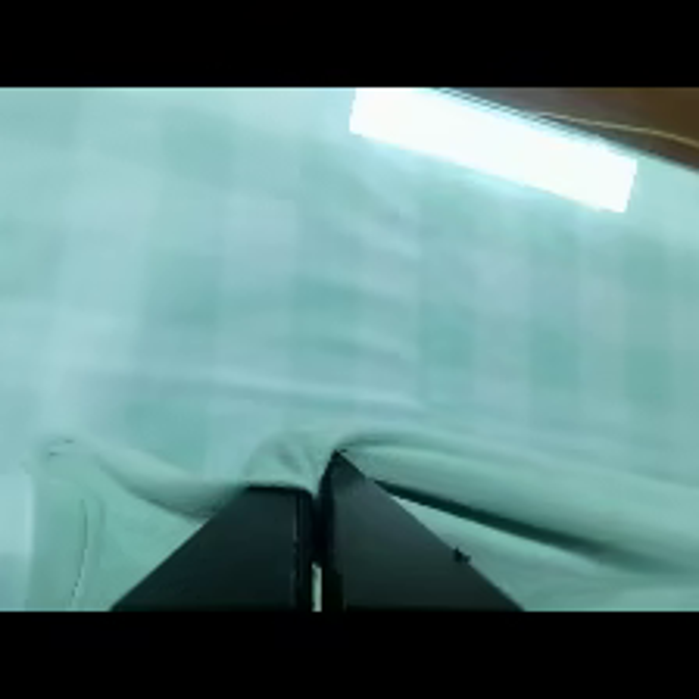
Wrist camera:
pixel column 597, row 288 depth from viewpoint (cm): 45
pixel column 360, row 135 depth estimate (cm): 41
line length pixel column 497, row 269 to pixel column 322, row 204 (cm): 11
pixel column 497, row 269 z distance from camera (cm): 42
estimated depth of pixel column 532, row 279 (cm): 43
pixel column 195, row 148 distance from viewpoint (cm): 37
